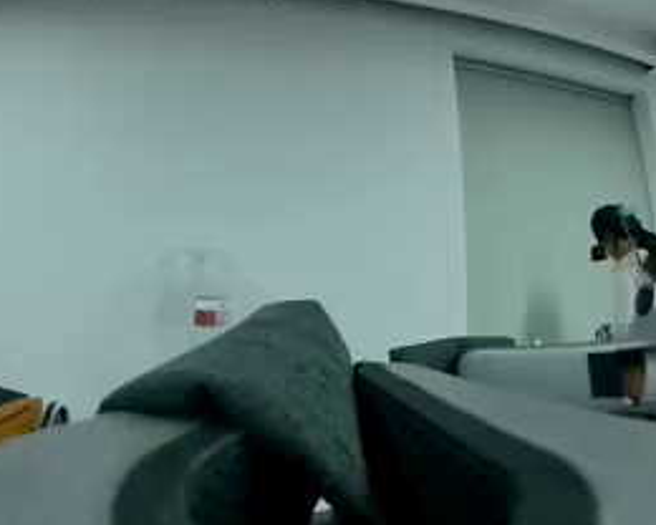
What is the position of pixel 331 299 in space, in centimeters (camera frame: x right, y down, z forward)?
(1.5, 15.4, 160.9)

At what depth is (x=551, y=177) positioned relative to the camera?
6.514 feet

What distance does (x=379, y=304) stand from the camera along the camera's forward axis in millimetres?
1633

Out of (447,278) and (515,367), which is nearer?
(515,367)

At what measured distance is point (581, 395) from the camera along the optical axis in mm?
148

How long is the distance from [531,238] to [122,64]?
2301 mm

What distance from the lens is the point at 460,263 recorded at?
1705 millimetres

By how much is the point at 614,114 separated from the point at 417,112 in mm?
1681

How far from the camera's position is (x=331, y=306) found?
1.60 m

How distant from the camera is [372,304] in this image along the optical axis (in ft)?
5.35

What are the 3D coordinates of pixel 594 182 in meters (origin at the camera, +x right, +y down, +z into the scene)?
(1.671, -0.442, 2.043)

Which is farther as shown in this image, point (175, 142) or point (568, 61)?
point (568, 61)

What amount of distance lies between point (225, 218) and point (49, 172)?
864 mm

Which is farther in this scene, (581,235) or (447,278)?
(581,235)

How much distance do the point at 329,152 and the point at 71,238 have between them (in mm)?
1199

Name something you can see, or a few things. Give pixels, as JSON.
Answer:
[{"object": "folded dark strap", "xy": [268, 392]}]

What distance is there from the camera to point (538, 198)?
6.391ft

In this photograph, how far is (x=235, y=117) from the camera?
162.4 centimetres
